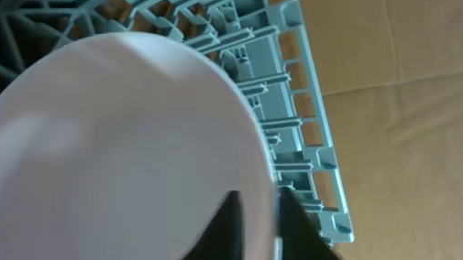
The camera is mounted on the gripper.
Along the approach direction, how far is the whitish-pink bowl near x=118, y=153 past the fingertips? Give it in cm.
Around 4.0 cm to go.
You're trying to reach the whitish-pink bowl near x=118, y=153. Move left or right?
My answer: left.
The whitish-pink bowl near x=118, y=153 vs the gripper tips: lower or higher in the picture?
The whitish-pink bowl near x=118, y=153 is higher in the picture.
